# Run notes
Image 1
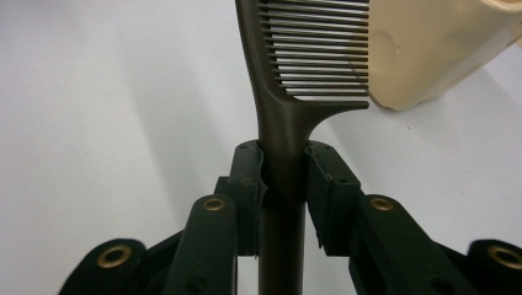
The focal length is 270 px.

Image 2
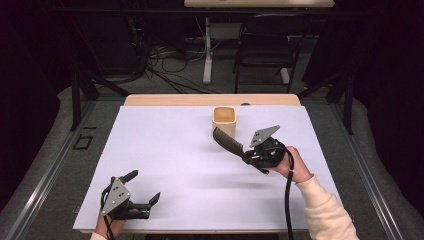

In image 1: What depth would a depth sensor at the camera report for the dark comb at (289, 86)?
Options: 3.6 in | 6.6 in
3.6 in
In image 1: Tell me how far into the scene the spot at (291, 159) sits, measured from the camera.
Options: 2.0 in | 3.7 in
3.7 in
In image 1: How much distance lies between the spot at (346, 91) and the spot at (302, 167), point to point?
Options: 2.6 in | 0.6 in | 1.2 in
1.2 in
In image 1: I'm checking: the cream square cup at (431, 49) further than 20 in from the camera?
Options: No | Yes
No
